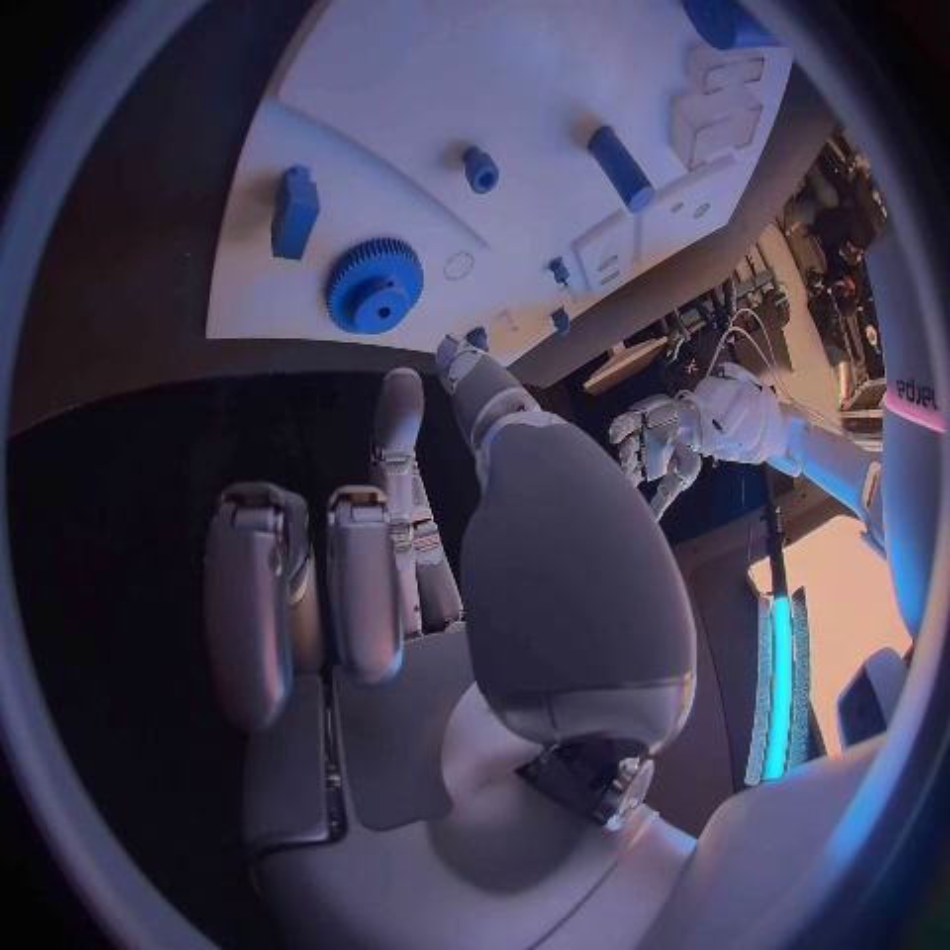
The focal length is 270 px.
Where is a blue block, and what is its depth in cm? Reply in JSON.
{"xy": [297, 228], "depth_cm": 6.9}
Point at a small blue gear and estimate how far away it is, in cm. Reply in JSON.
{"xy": [375, 285], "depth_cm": 12.6}
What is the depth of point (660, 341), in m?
1.23
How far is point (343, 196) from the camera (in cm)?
8.6
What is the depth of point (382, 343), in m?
0.21
